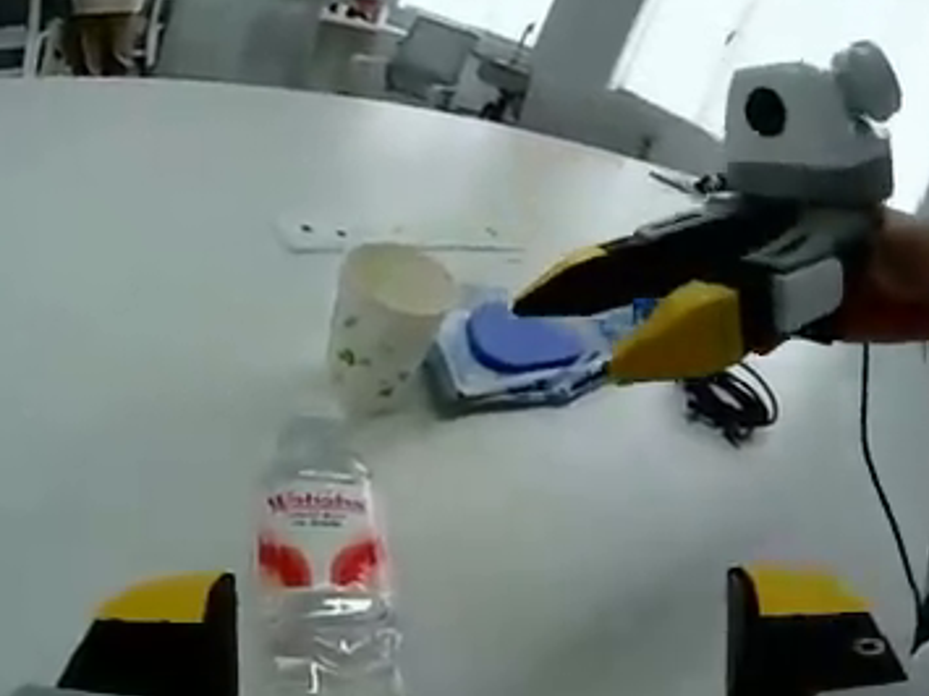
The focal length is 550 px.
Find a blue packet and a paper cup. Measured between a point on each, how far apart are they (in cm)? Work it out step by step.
Blue packet: pixel (514, 351), depth ≈ 40.7 cm
Paper cup: pixel (388, 323), depth ≈ 27.9 cm
Gap in the image plane ≈ 7.3 cm
Depth gap = 40.7 - 27.9 = 12.8 cm
Distance = sqrt(gap in the image plane^2 + depth gap^2) = sqrt(7.3^2 + 12.8^2) = 14.7 cm
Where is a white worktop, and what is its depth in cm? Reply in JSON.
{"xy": [22, 315], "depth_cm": 25.6}
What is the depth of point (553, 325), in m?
0.462
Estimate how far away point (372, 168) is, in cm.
67.8
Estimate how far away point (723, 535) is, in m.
0.336
